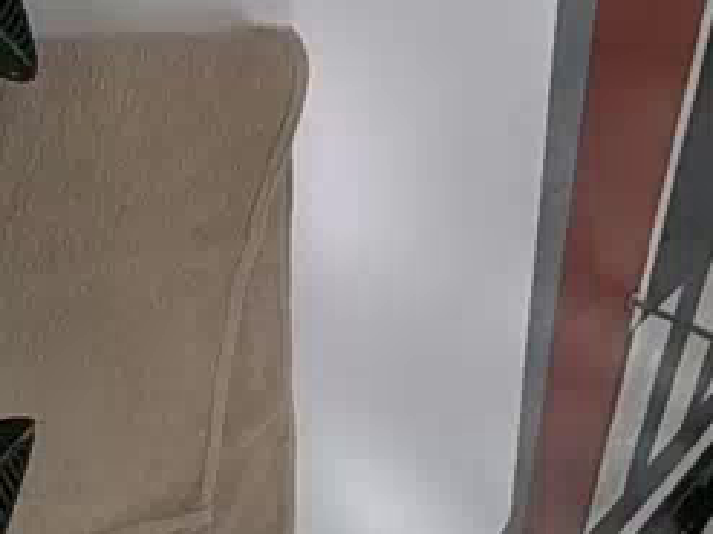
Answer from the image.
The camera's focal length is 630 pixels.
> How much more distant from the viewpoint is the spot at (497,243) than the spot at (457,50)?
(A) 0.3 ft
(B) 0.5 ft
(B) 0.5 ft
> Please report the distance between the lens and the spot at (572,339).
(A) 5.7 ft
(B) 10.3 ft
(B) 10.3 ft
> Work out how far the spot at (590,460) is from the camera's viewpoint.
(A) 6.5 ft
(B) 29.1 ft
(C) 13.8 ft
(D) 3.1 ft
(C) 13.8 ft
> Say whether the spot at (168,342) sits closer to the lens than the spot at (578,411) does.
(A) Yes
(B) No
(A) Yes
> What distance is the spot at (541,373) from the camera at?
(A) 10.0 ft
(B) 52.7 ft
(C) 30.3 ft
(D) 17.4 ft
(A) 10.0 ft
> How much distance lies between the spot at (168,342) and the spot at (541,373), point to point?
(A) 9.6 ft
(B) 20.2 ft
(A) 9.6 ft
